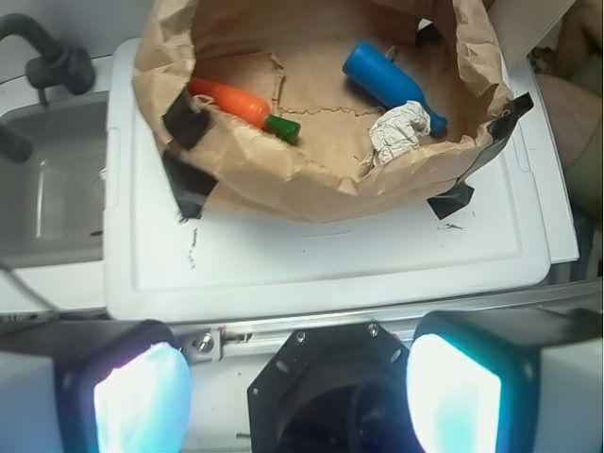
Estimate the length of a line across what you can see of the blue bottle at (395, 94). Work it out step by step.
True size ~ 3.1 cm
Opposite edges: (386, 106), (409, 77)
Size in the image = sqrt((409 - 386)**2 + (106 - 77)**2) = 37 px
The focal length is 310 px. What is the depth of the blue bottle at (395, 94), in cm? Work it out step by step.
Depth = focal length * true size / size in the image = 310 * 3.1 / 37 = 26.0 cm
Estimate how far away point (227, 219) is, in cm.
29.0
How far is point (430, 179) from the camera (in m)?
0.19
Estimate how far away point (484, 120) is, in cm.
21.1
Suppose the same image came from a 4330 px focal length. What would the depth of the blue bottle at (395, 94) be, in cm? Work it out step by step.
Depth = focal length * true size / size in the image = 4330 * 3.1 / 37 = 362.8 cm
